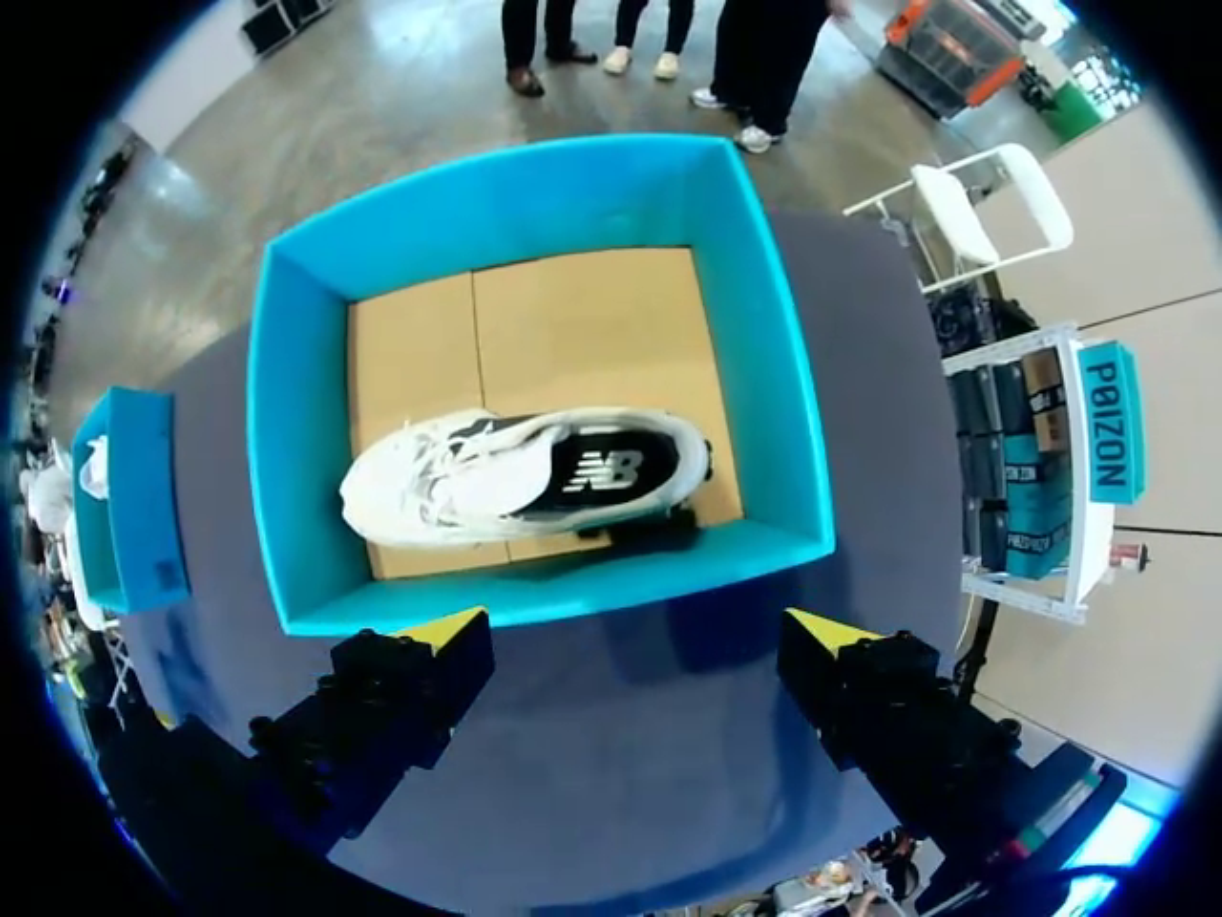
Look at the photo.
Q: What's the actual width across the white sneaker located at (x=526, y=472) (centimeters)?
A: Best guess: 7.2 cm.
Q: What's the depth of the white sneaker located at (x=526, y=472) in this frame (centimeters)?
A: Looks like 22.0 cm.
